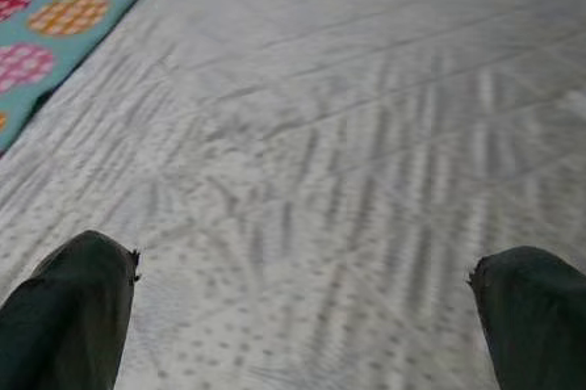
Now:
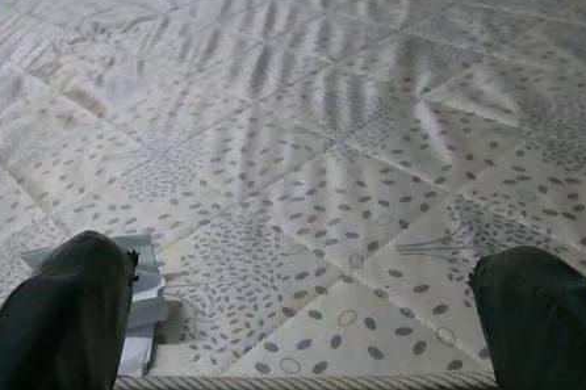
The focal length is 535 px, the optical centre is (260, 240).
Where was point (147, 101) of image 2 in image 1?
[295, 284]
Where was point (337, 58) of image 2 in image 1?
hidden
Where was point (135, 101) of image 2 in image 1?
[282, 279]
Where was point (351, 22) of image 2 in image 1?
[519, 215]
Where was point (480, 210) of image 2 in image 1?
out of view
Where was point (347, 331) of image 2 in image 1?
out of view
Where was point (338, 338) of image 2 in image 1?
out of view
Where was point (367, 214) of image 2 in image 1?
out of view
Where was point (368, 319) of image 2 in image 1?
out of view
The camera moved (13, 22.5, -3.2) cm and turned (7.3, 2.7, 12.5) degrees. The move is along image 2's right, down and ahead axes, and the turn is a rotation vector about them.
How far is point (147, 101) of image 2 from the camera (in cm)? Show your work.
Match in image 1: (295, 284)
Lens distortion: small
With the camera's turn undone = (295, 284) rotated by (-7.3, -2.7, -12.5) degrees = (287, 347)
Disparity in y = 347 - 101 = 246 px
Pixels from centre = 347 - 240 = 107 px
Depth = (focal length · move down - pixels from centre · move ahead) / disparity = (535 · 22.5 - 107 · (-3.2)) / 246 = (12037.5 - (-342.4)) / 246 = 12379.9 / 246 = 50.3 cm
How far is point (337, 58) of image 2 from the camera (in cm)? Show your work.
Match in image 1: hidden, so can't triangulate
Depth ≈ 51.8 cm
